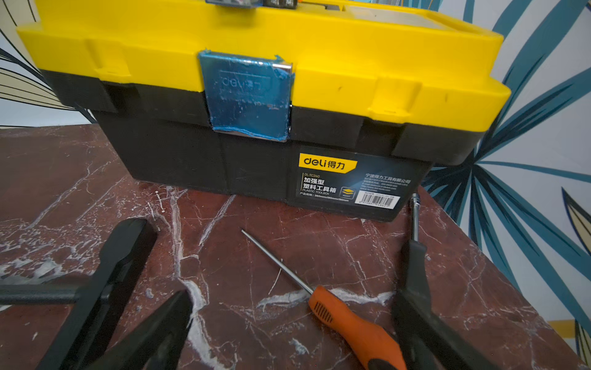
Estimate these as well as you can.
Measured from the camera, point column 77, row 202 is 9.5 in away.
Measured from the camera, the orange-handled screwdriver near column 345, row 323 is 6.3 in away.
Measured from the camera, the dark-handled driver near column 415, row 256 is 8.0 in away.
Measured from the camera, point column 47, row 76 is 6.6 in away.
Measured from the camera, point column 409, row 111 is 5.7 in away.
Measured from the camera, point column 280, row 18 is 5.2 in away.
